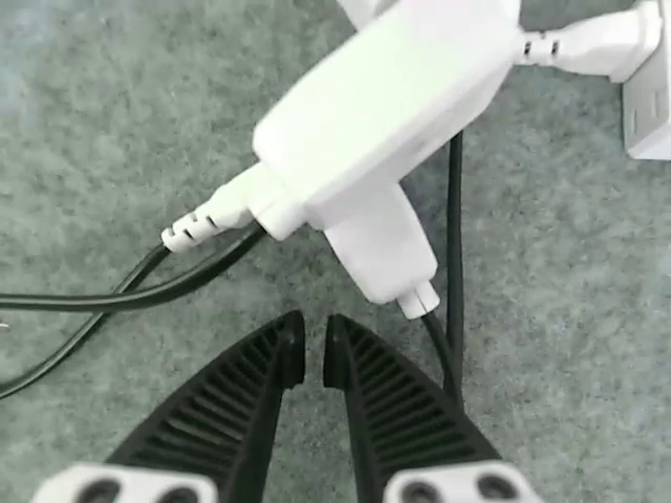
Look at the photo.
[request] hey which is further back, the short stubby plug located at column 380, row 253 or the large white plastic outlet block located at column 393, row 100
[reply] The short stubby plug.
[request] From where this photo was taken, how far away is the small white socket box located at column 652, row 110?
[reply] About 12.3 cm.
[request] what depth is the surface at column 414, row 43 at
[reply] About 7.7 cm.
